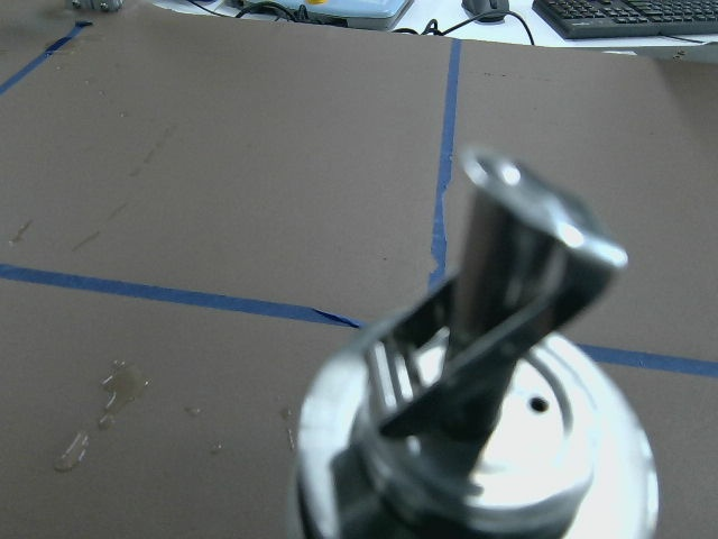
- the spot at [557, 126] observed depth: 45 cm
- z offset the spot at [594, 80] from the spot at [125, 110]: 7 cm
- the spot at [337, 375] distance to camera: 19 cm
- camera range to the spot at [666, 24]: 84 cm
